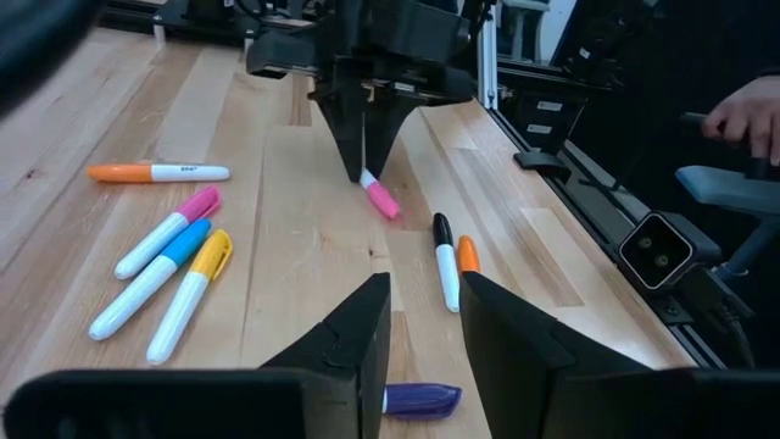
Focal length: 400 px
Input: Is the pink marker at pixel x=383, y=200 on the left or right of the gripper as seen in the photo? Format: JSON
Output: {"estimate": "left"}
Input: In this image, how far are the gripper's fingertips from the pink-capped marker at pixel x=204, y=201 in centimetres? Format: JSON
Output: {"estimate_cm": 20.6}
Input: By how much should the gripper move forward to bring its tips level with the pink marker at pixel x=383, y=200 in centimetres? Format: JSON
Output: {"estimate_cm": 19.5}
